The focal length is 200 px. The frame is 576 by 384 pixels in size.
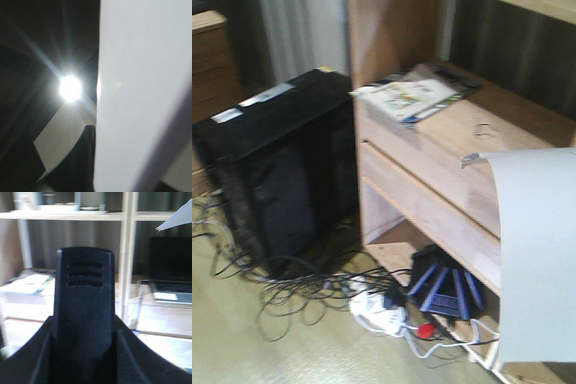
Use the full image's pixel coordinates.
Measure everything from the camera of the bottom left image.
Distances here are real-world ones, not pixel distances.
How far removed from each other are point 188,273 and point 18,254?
0.872 m

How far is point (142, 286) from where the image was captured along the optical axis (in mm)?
953

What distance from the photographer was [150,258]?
1.001m

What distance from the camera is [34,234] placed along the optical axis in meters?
1.090

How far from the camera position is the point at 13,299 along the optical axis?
0.880 meters

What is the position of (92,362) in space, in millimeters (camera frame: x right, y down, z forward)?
(-2, 36, 96)

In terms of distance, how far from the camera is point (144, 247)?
3.611 ft

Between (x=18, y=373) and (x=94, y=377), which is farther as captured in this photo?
(x=94, y=377)

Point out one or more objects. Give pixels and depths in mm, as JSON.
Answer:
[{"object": "stapler", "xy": [84, 292], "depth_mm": 104}, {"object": "laptop", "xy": [181, 272], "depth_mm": 999}]

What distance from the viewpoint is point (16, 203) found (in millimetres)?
825

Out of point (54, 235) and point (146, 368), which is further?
point (54, 235)

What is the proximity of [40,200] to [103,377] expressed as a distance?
2.889 ft

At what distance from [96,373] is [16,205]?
35.46 inches

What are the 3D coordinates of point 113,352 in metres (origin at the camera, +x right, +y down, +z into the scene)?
(0.009, 0.032, 0.101)

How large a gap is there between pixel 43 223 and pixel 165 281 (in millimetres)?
711

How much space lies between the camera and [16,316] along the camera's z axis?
0.928 meters

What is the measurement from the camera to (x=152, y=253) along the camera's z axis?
1000mm

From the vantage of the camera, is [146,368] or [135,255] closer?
[146,368]
